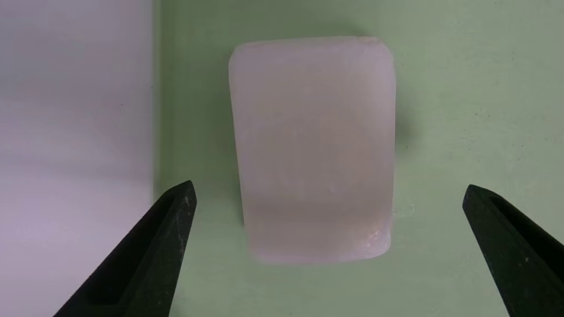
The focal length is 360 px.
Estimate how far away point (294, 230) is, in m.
0.143
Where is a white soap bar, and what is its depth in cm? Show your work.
Location: (312, 141)
Edge pixels: (309, 37), (325, 262)
Size in the image = sqrt((325 - 309)**2 + (262 - 37)**2) = 226 px
Physical size ~ 8.4 cm
Distance = focal length * physical size / size in the image = 360 * 8.4 / 226 = 13.4 cm
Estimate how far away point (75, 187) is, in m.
0.168
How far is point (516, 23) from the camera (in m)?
0.146
